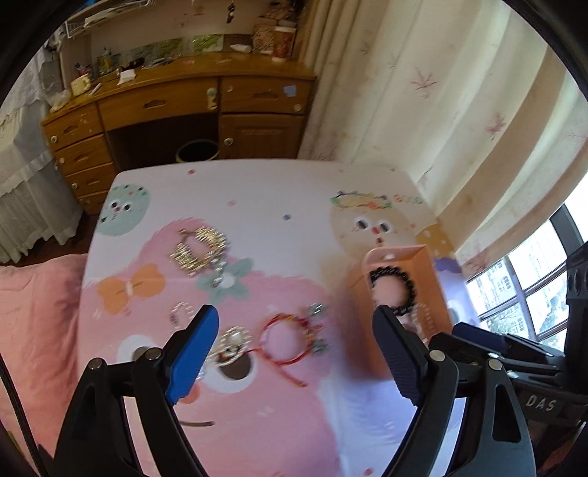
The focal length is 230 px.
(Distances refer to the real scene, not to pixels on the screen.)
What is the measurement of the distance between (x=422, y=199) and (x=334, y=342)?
15.37 inches

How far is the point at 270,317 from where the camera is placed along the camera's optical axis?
0.26 meters

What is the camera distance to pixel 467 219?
1.095 ft

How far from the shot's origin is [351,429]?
0.663 ft

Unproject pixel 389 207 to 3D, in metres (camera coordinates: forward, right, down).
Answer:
(0.411, 0.190, -0.081)

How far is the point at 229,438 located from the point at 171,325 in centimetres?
15.2

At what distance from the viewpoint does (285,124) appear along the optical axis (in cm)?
81.0

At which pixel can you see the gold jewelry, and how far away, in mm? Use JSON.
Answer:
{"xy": [201, 252], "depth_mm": 291}

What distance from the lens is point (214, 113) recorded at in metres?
0.70

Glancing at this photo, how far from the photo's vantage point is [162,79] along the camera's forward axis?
1.662 ft

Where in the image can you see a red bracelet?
(287, 338)

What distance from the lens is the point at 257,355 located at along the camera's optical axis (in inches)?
9.37

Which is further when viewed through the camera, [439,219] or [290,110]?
[290,110]

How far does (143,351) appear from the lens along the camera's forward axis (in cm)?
20.9

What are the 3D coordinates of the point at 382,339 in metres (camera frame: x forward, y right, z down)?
(0.098, 0.044, 0.044)

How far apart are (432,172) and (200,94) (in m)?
0.76

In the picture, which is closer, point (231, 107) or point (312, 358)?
point (312, 358)

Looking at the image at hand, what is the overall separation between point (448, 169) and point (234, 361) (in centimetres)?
50.0

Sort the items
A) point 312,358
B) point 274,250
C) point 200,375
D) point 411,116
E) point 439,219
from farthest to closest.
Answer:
point 439,219 → point 411,116 → point 274,250 → point 312,358 → point 200,375
